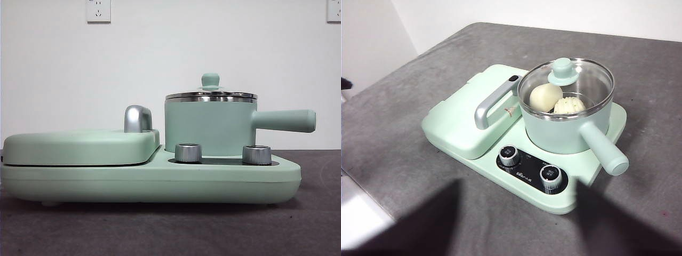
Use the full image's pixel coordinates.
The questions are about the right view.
**Question:** Range to the smooth bun at (544, 97)? Round it. Write numbers in words.
**Answer:** seventeen inches

**Question:** Which object, point (527, 102) or the lidded mint-green small steamer at (564, 134), has more distance to the camera?
**Answer:** point (527, 102)

**Question:** What's the depth of point (582, 45) in this frame? Round it. Write numbers in words.
**Answer:** thirty inches

**Question:** The lidded mint-green small steamer at (564, 134) from point (486, 23), distance? Round it. Write numbers in words.
**Answer:** thirty-four inches

**Question:** Could you check if point (511, 128) is closer to the camera than 10 inches? (Y/N)
**Answer:** N

**Question:** I want to know how far the ridged bun at (569, 104) is from point (470, 63). Round it. Write numbers in words.
**Answer:** twenty-one inches

**Question:** Give the 3D distance separating point (582, 45) and point (527, 102). Round it. Write numbers in words.
**Answer:** seventeen inches

**Question:** From where this photo was taken, how far away is the ridged bun at (569, 104)? Round it. Write numbers in words.
**Answer:** sixteen inches

